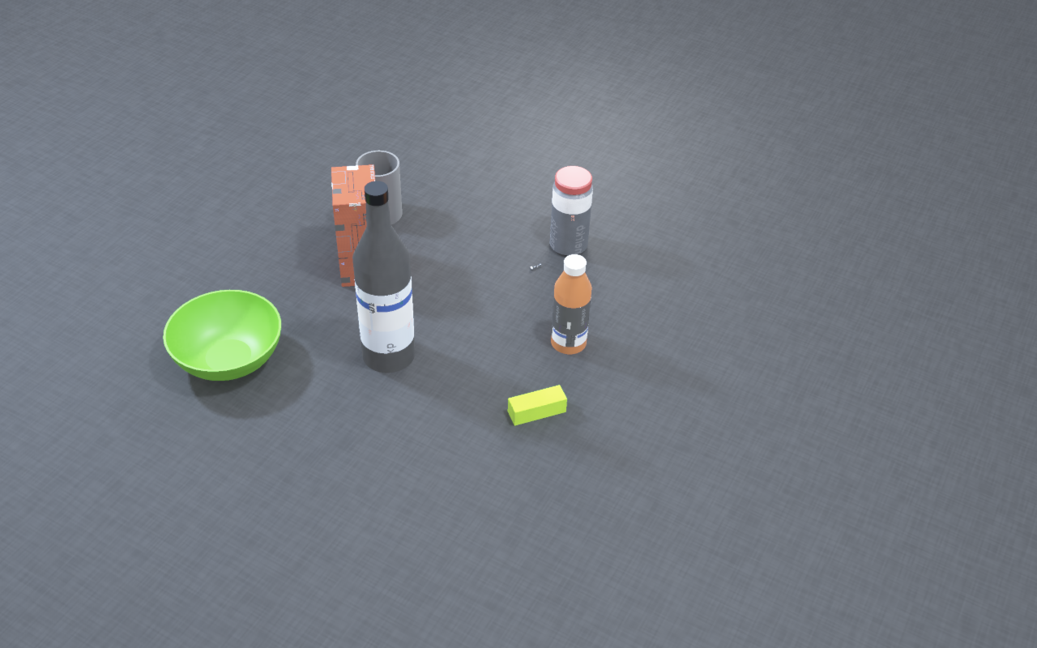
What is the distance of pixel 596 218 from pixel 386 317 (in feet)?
1.584

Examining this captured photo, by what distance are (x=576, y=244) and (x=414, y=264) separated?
25.5 centimetres

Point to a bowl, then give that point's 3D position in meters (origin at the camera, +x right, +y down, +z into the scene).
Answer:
[223, 334], at (-0.429, 0.016, 1.670)

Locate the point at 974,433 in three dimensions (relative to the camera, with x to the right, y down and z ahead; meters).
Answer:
(0.626, 0.151, 1.581)

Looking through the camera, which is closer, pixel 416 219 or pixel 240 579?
pixel 240 579

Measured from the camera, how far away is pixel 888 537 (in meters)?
1.455

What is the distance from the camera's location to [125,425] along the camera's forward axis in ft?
5.091

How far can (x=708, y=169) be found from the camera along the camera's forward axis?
1.992 m

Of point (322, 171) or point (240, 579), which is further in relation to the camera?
point (322, 171)

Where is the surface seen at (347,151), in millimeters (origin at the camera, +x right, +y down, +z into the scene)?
(-298, -300, 2002)

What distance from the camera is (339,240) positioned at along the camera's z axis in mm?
1693

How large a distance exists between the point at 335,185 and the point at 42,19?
1.001 m

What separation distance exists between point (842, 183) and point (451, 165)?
2.203 ft

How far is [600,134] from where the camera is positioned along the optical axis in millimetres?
2059

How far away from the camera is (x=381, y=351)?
5.255 ft

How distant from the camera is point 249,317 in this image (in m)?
1.673

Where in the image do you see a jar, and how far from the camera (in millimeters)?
(571, 211), 1750 millimeters

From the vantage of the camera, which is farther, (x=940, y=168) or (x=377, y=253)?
(x=940, y=168)

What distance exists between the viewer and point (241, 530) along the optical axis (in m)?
1.436
